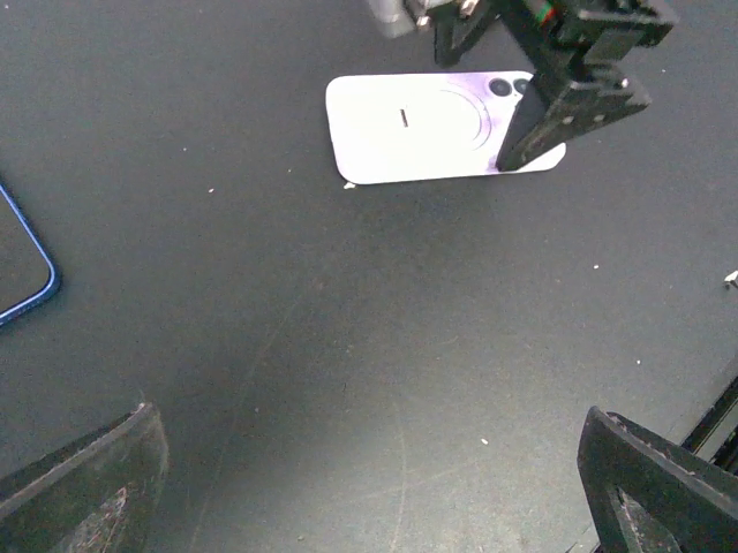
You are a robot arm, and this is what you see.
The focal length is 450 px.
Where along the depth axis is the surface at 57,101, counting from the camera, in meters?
0.262 m
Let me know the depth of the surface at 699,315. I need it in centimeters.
27.7 cm
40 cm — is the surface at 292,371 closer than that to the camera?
yes
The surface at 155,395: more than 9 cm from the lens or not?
yes
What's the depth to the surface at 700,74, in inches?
14.0 in
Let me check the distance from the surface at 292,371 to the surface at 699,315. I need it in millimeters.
249 mm
